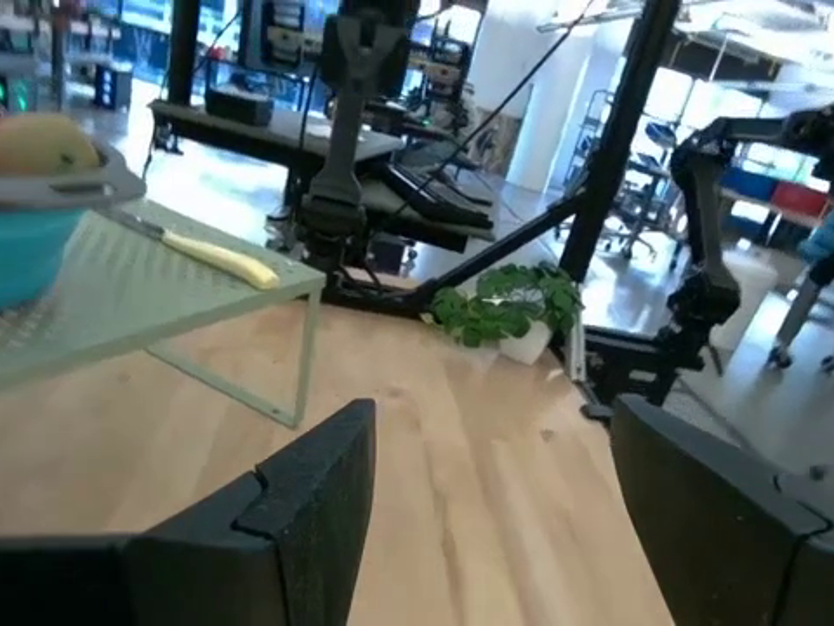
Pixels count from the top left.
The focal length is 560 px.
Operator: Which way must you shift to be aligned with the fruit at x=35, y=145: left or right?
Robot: left
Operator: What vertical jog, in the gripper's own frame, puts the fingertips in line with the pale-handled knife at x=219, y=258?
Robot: 0.04 metres down
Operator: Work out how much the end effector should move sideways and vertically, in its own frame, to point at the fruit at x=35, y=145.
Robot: 0.22 metres left; 0.04 metres up
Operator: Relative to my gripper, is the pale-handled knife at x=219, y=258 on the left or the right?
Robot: left
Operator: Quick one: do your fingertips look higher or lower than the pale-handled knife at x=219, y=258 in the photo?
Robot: lower
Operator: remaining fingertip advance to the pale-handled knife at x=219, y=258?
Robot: approx. 0.31 metres
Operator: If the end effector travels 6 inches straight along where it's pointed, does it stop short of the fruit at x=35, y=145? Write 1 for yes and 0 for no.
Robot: 1
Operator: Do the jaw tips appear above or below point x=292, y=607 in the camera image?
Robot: above
